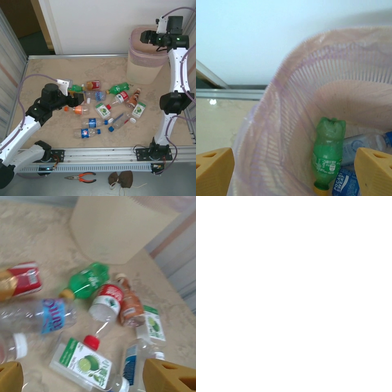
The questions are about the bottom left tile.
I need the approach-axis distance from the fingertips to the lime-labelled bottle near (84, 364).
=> 15.7 cm
